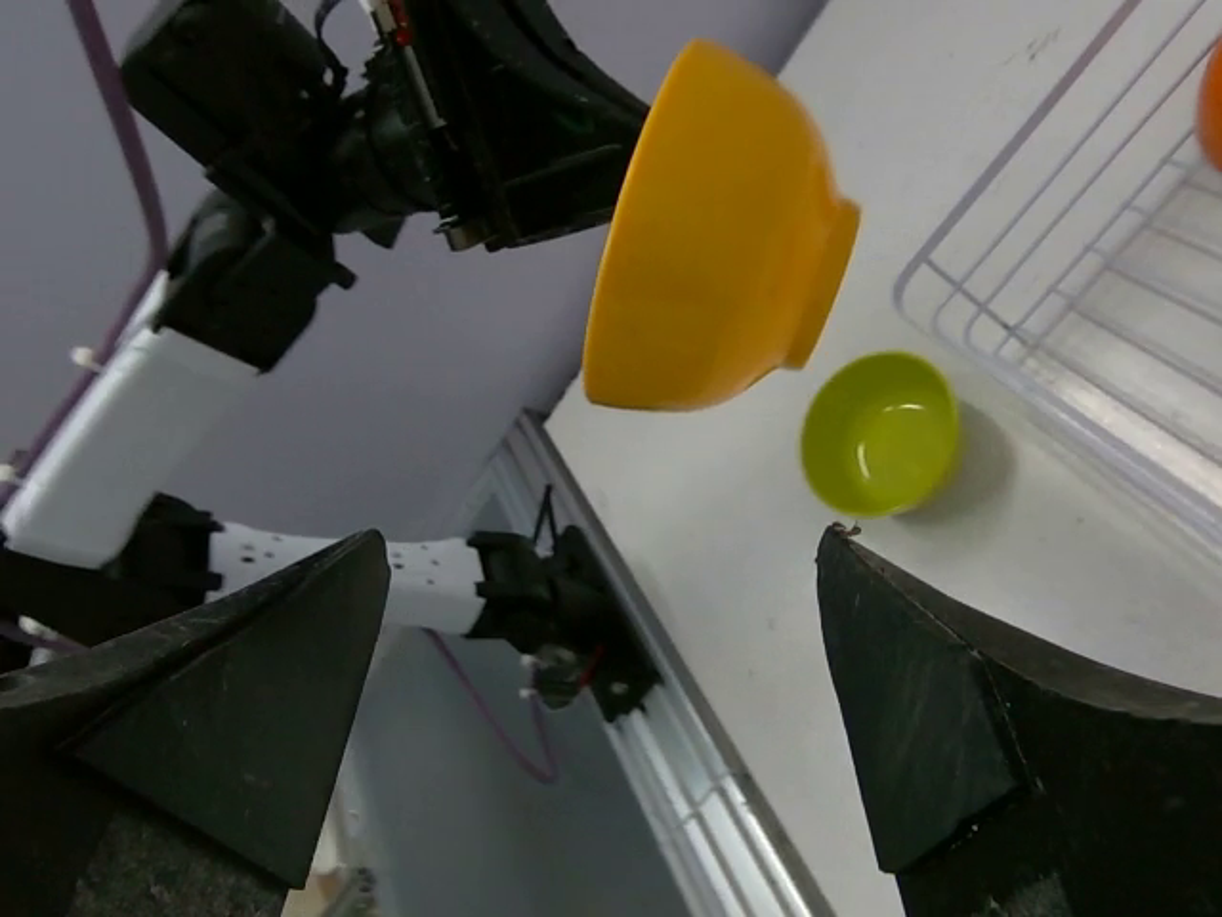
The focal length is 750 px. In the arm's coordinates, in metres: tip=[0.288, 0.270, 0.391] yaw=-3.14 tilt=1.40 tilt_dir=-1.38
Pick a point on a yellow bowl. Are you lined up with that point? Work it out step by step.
Yellow bowl: pixel (732, 237)
Spot straight below the gripper: (1165, 704)
Gap right in the picture ≈ 0.019 m (measured parallel to the ground, though from here the point appears left of the landing spot)
Gap up in the picture ≈ 0.080 m
Picture right, in the arm's axes = (cos(yaw), sin(yaw)) = (cos(-3.14), sin(-3.14)) = (-1.000, -0.002)
Picture up, in the arm's axes = (-sin(yaw), cos(yaw)) = (0.002, -1.000)
Move = gap right × picture right + gap up × picture up = 0.019 × (-1.000, -0.002) + 0.080 × (0.002, -1.000) = (-0.019, -0.080) m
Target = tip + move = (0.288, 0.270) + (-0.019, -0.080) = (0.269, 0.190) m
Distance to move = √((-0.019)² + (-0.080)²) = 0.082 m
Lined up (within 0.02 m)? 0.082 ≥ 0.02, so no
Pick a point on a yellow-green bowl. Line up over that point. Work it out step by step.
Yellow-green bowl: pixel (881, 430)
Spot straight below the gripper: (1165, 704)
Gap right in the picture ≈ -0.120 m
Gap up in the picture ≈ 0.191 m
Picture right, in the arm's axes = (cos(yaw), sin(yaw)) = (cos(-3.14), sin(-3.14)) = (-1.000, -0.002)
Picture up, in the arm's axes = (-sin(yaw), cos(yaw)) = (0.002, -1.000)
Move = gap right × picture right + gap up × picture up = -0.120 × (-1.000, -0.002) + 0.191 × (0.002, -1.000) = (0.120, -0.191) m
Target = tip + move = (0.288, 0.270) + (0.120, -0.191) = (0.408, 0.079) m
Distance to move = √(0.120² + (-0.191)²) = 0.226 m
Lined up already (within 0.02 m)? 0.226 ≥ 0.02, so no
